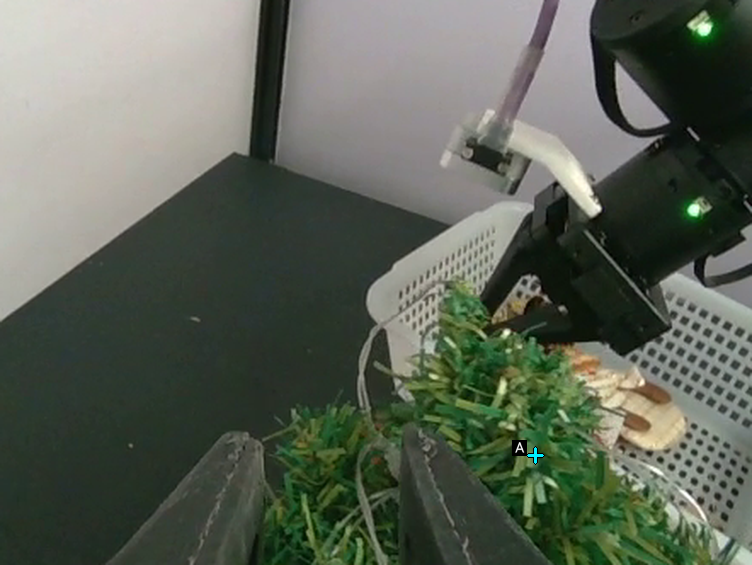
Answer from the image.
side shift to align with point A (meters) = right by 0.058
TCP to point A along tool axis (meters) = 0.077
